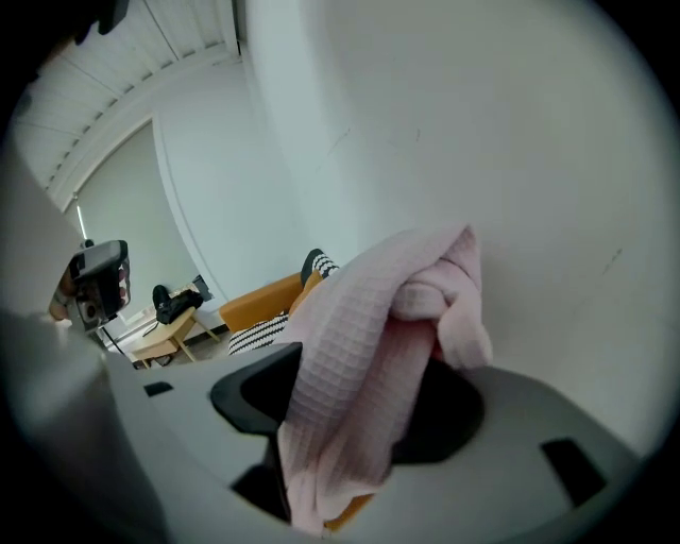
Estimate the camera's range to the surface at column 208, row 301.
Maybe 53.2 in.
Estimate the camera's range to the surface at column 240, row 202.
Maybe 45.8 in.
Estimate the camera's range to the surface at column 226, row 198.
Maybe 43.7 in.
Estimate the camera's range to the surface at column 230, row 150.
Maybe 38.6 in.
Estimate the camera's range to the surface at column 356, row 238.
Maybe 13.0 in.
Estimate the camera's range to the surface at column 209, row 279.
Maybe 49.6 in.
